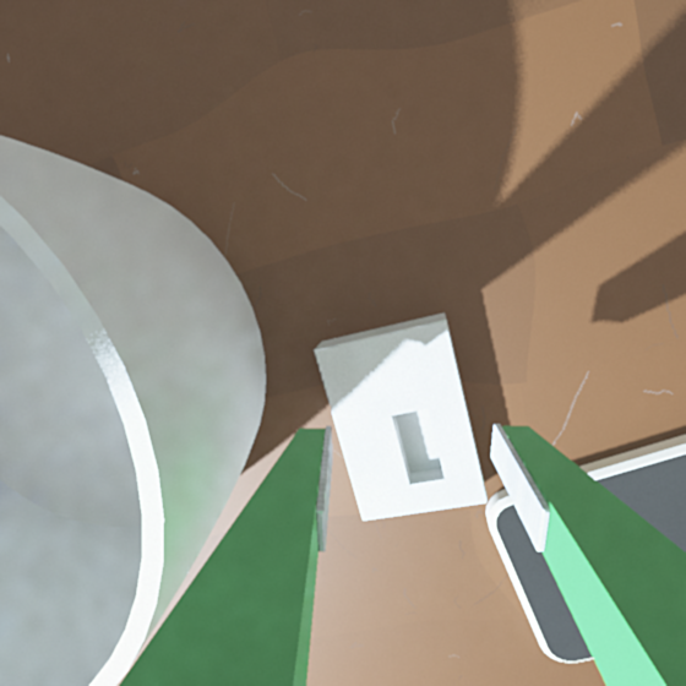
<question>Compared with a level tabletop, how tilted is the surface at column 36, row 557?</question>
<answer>roughly 83 deg</answer>
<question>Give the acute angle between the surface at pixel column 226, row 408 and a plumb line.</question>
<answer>roughly 4 deg</answer>
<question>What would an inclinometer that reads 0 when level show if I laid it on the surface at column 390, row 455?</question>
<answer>roughly 0 deg</answer>
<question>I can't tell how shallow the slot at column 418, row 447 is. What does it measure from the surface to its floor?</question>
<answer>roughly 0.008 m</answer>
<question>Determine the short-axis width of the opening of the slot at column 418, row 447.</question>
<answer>roughly 0.012 m</answer>
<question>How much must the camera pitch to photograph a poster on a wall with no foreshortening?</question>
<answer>roughly 74 deg</answer>
